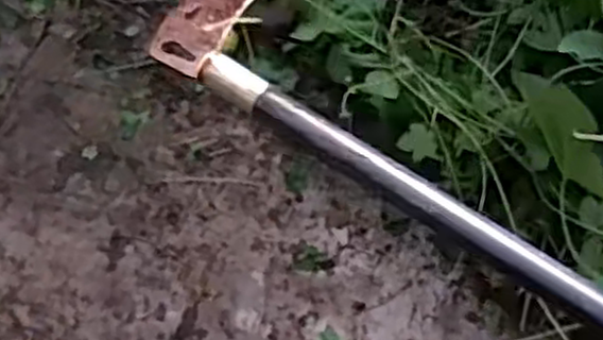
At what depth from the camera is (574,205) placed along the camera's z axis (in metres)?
1.050

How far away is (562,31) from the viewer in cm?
109.7

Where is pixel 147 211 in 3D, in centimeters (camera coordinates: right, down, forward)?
(-24.9, 6.8, 135.0)

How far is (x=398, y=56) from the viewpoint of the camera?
1.171 metres

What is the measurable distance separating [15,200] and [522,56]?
840 mm

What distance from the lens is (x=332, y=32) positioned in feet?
4.334

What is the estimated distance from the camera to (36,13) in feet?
4.708

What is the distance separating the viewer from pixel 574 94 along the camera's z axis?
1014 mm

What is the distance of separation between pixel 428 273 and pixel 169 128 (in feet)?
1.603

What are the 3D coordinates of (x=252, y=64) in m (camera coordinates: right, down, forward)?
(-0.081, -0.176, 1.376)

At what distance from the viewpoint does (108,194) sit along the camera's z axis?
1.370 metres

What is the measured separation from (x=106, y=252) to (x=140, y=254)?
0.183 feet

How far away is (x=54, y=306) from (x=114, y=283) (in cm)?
10.0

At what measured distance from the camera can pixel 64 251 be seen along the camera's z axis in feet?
4.423

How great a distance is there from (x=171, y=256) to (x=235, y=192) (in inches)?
5.70

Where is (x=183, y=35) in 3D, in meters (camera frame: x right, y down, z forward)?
(-0.082, -0.094, 0.579)

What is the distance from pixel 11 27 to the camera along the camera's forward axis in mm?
1430
